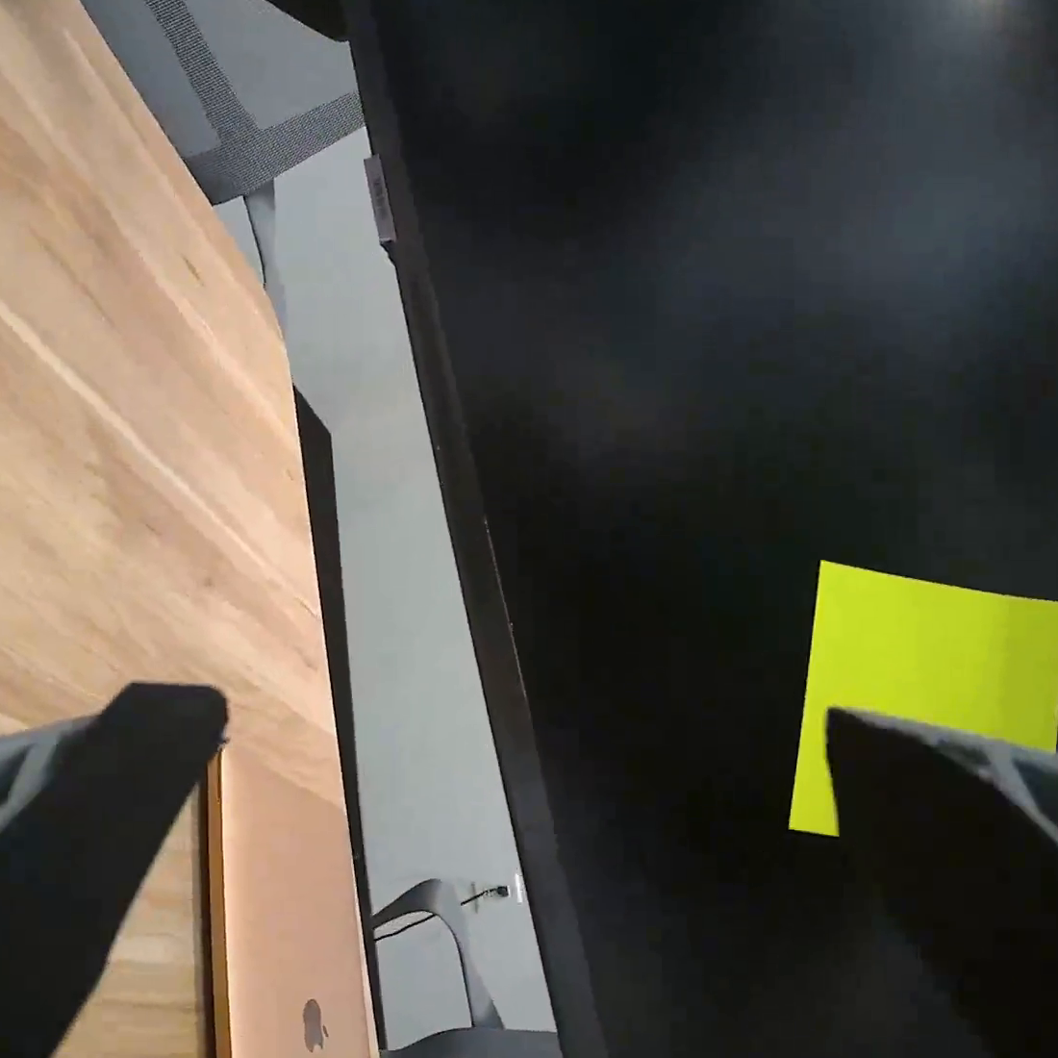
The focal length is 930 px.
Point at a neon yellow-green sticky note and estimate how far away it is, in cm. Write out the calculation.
Pixel: (921, 651)
Endpoints: (805, 695), (1057, 726)
Apparent size = √((1057 - 805)² + (726 - 695)²) = 254 px
Actual size ≈ 7.4 cm
Distance = focal length × actual size / apparent size = 930 × 7.4 / 254 = 27.1 cm
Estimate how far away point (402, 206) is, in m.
0.38
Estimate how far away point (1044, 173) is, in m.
0.31
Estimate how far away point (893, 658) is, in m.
0.27
